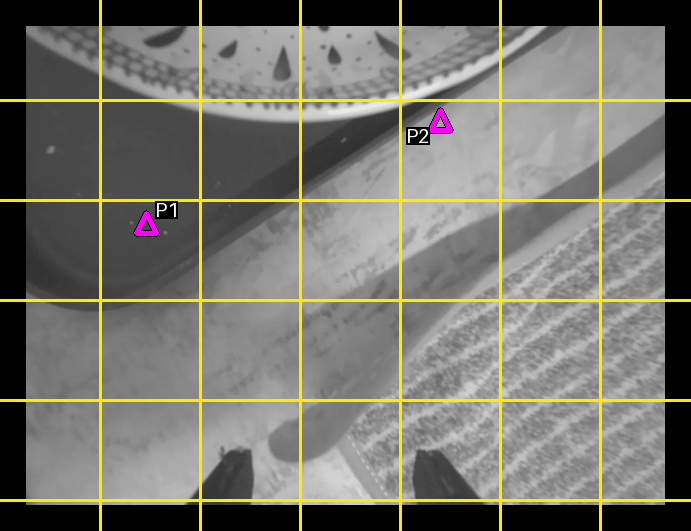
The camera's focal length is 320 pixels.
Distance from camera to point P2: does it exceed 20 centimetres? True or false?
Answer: False.
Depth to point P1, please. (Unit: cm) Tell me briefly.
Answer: Roughly 10.3 centimetres.
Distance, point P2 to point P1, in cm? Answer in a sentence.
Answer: The distance is about 10.9 centimetres.
